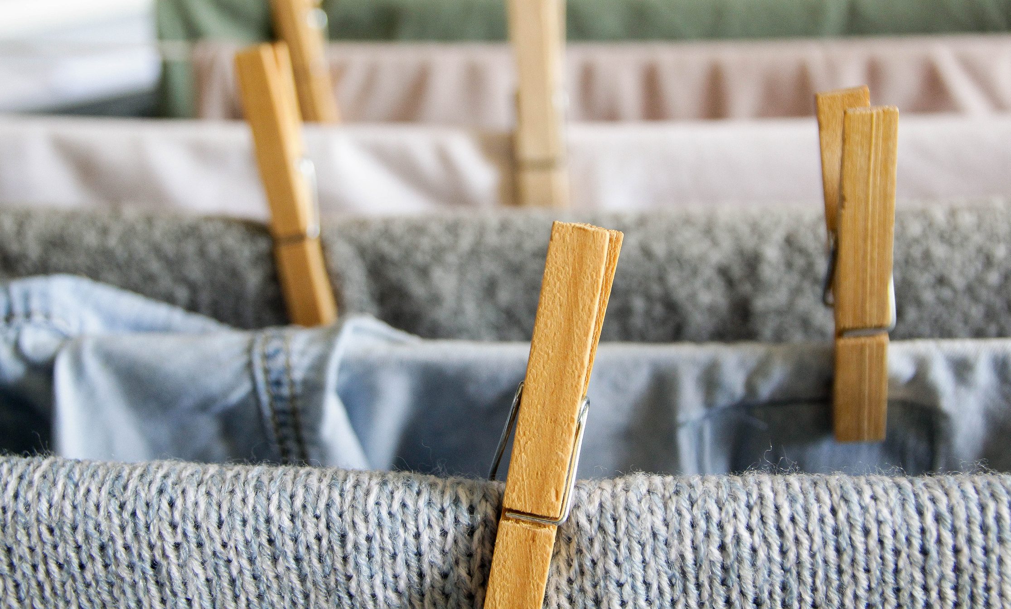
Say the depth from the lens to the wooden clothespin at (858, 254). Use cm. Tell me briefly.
Roughly 19.4 centimetres from the viewpoint.
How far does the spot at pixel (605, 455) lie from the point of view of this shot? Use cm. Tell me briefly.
Depth: 23.7 centimetres.
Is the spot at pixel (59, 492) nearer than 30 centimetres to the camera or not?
yes
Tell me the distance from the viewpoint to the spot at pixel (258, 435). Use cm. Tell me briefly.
The camera is 24.5 centimetres from the spot at pixel (258, 435).
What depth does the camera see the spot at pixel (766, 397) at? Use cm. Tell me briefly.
22.1 centimetres from the camera.
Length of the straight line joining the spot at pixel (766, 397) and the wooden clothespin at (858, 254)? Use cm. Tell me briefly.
Somewhere around 4.4 centimetres.
